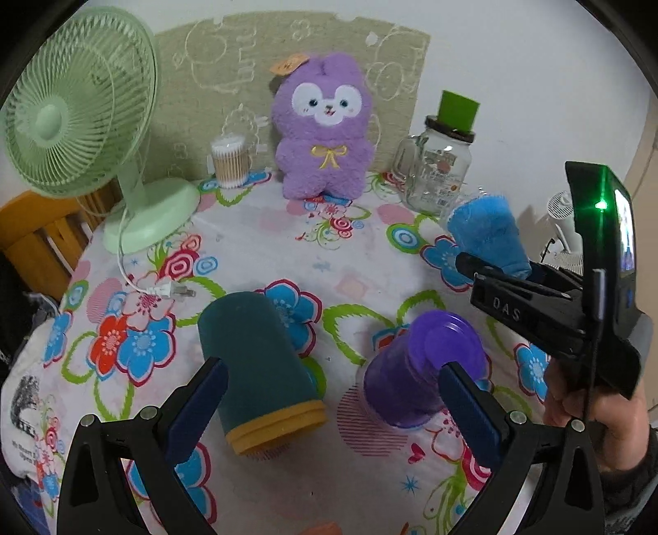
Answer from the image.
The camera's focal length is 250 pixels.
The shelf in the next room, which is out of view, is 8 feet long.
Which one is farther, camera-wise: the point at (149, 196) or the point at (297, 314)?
the point at (149, 196)

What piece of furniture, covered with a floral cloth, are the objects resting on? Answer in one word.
Table

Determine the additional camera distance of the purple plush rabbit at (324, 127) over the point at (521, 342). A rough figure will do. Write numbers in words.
five centimetres

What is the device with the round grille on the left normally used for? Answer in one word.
Cooling

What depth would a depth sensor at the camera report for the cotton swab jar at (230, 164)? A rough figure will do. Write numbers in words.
thirty-three centimetres

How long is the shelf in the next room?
The shelf is 8 feet long.

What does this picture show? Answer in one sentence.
A gripper reaches over a flower-patterned cloth holding a green fan, a purple plush toy, a glass jar, a blue cloth and two containers lying on their sides, while a hand holds a black device at the right.

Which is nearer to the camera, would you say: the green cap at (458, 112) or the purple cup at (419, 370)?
the purple cup

